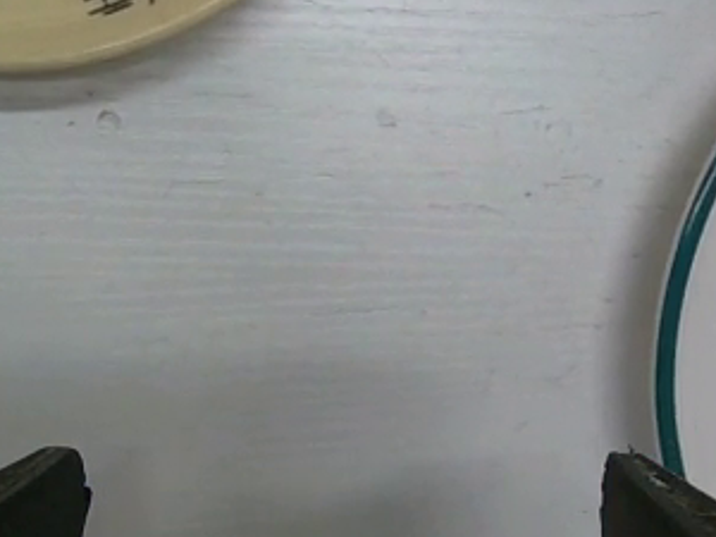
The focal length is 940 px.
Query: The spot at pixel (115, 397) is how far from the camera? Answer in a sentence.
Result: It's about 7.5 inches away.
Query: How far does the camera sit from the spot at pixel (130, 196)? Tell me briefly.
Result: 7.3 inches or so.
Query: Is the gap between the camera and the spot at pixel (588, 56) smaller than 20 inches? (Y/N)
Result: Y
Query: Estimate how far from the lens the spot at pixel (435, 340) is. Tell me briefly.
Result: 7.9 inches or so.
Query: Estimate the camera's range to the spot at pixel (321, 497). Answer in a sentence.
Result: That's 7.9 inches.
